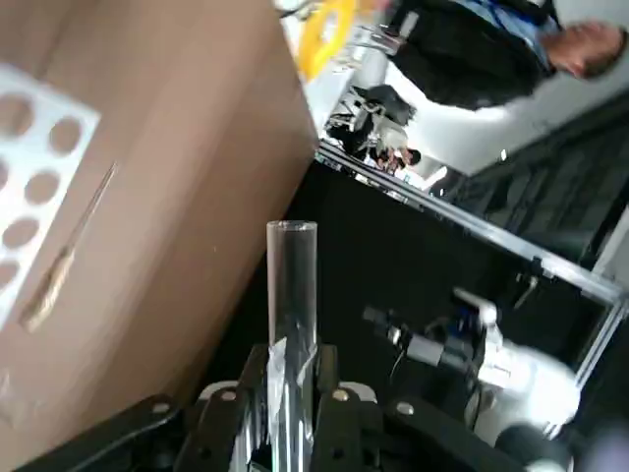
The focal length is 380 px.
Prompt: Which is the far one, the point at (288,201) or the test tube at (292,324)?
Response: Comparing the point at (288,201) with the test tube at (292,324), the object at greater depth is the point at (288,201).

Prompt: Where along the depth axis is the point at (275,300), counting from the camera?
Response: Judging by eye, the point at (275,300) is 15.2 cm from the camera.

Prompt: The point at (275,300) is how far from the point at (288,201)?
Response: Going straight from the point at (288,201) to the point at (275,300) covers 120.8 cm.

Prompt: Depth-wise, how much farther is the point at (518,49) than the point at (83,239)?
Response: In this image, the point at (518,49) is behind the point at (83,239) by roughly 76.1 cm.

Prompt: From where the camera sits, does the point at (406,436) lie nearer than the point at (253,253)? True or false?
Response: True

Prompt: Guess how far the point at (297,138) is from the lens.
Response: From the viewpoint of this photo, the point at (297,138) is 105.5 cm away.

